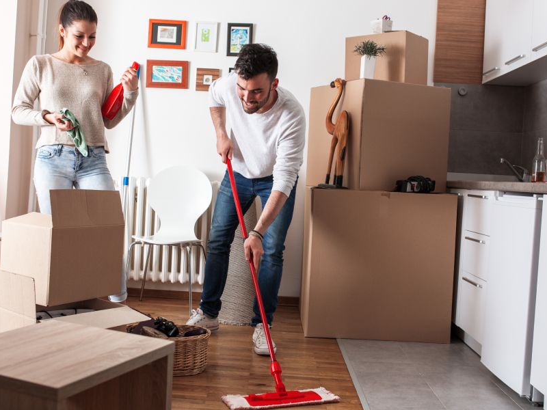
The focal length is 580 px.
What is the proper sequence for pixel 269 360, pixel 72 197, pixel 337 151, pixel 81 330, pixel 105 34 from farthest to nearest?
pixel 105 34 > pixel 337 151 > pixel 269 360 > pixel 72 197 > pixel 81 330

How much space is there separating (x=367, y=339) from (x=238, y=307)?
661 mm

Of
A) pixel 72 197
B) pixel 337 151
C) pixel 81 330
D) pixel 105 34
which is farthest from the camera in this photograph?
pixel 105 34

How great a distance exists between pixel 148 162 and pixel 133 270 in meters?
0.65

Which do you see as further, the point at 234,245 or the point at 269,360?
the point at 234,245

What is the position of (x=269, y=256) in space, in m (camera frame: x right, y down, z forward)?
(-0.02, 0.23, 2.61)

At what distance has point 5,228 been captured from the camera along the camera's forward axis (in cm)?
191

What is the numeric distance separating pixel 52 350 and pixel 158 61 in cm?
269

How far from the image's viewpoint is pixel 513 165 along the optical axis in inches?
134

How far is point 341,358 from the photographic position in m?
2.46

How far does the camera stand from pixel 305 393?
1945mm

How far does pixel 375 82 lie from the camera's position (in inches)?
108

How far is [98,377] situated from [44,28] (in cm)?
308

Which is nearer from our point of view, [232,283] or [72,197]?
[72,197]

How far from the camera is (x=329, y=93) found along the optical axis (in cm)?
304

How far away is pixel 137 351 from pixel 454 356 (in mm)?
1912

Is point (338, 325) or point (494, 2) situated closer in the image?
point (338, 325)

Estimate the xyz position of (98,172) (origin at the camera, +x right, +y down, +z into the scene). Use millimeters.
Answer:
(-711, -132, 2351)

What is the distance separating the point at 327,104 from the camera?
3052 millimetres

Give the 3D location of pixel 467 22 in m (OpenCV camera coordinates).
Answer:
(1.12, -1.06, 3.37)

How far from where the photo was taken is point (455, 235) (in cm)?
276

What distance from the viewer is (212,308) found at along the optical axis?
269 centimetres

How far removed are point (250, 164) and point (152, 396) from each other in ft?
5.19
